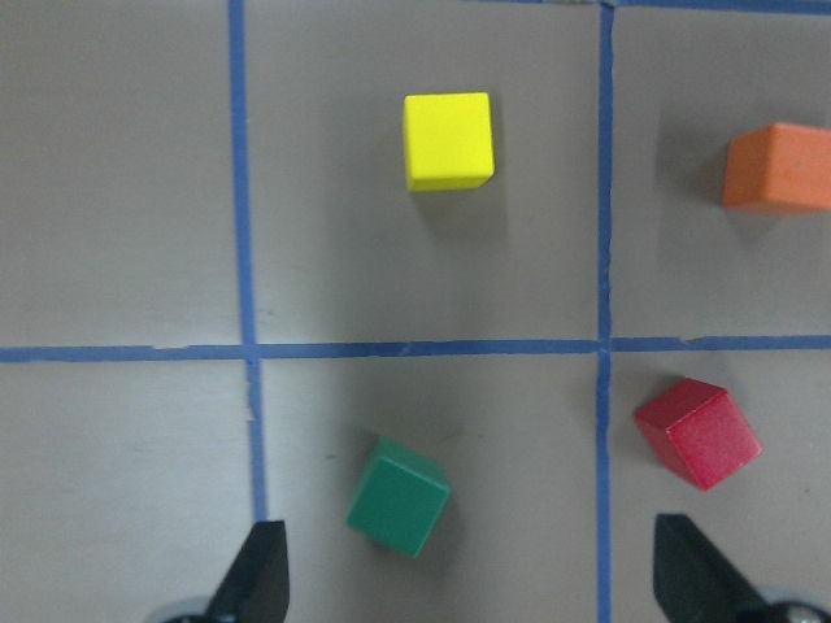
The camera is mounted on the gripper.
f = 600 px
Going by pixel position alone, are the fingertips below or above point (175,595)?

The fingertips appear above point (175,595) in the image.

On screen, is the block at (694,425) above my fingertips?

Yes.

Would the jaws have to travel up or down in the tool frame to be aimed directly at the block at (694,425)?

Move the gripper down.

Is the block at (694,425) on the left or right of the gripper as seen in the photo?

The answer is right.

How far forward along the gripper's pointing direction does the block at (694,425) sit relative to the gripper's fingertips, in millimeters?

217mm in the pointing direction.

